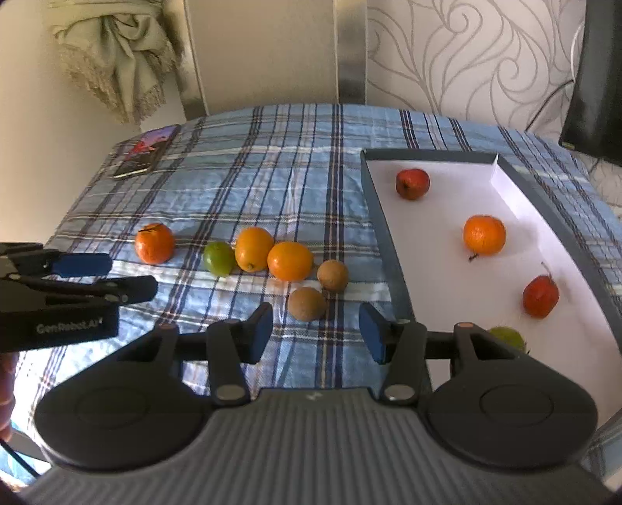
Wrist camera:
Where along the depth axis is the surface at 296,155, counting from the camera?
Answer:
366 mm
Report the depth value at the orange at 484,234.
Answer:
205 mm
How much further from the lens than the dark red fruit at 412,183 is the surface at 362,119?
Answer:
144 mm
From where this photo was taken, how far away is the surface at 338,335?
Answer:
187 mm
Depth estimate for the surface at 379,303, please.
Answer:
204 mm
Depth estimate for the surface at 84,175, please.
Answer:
454 mm
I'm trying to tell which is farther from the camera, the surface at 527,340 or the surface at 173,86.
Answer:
the surface at 173,86
